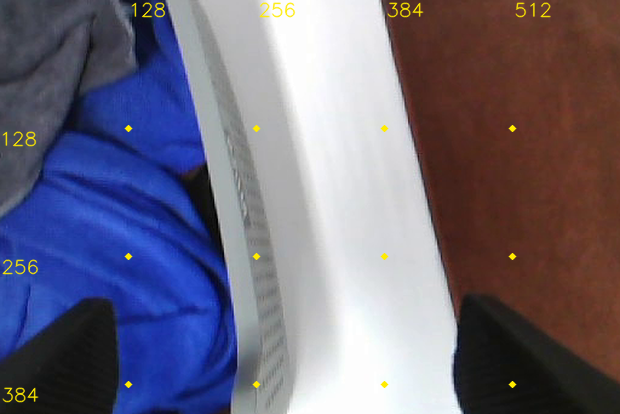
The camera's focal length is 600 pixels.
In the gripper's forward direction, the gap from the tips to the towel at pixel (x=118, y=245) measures 19.5 cm.
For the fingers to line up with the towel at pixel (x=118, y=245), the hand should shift 8.9 cm left.
